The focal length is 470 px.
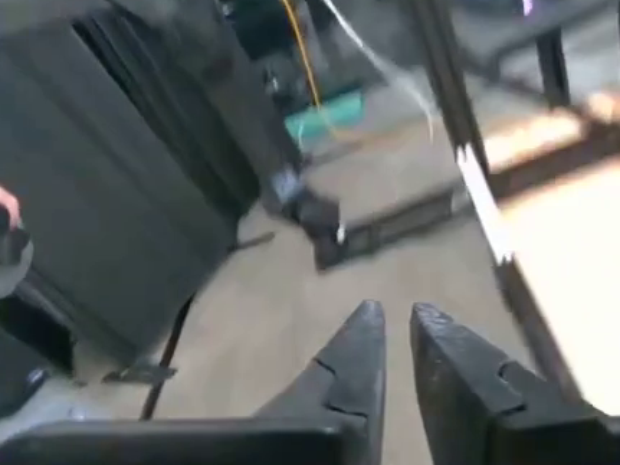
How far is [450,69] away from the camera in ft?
1.81

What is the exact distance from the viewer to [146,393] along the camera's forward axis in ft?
6.79

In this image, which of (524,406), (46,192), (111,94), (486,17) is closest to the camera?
(524,406)

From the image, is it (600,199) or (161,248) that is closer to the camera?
(600,199)

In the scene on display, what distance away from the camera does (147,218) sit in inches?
90.17

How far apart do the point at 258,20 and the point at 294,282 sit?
199.2 cm

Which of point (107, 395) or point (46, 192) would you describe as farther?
point (107, 395)

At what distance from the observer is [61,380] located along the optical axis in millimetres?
2412

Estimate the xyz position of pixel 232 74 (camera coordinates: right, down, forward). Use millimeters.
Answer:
(-91, -190, 573)

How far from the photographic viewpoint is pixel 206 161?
2710mm

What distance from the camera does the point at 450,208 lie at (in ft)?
2.25

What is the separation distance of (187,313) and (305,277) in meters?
0.68

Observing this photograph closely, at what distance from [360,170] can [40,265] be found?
5.314 ft

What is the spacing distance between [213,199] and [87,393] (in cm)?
113.3

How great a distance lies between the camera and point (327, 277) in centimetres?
208.5

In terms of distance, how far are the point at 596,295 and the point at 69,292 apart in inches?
78.95

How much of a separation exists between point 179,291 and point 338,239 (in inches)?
72.36

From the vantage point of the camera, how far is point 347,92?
3616mm

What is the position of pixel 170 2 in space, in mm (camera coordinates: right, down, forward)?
(-150, -251, 526)

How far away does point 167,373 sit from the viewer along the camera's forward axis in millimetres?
2113

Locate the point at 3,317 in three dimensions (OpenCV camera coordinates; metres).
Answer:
(-1.347, 0.377, 2.199)

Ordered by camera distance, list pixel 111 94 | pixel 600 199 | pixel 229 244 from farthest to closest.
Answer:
pixel 229 244 → pixel 111 94 → pixel 600 199

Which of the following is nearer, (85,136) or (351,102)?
(85,136)
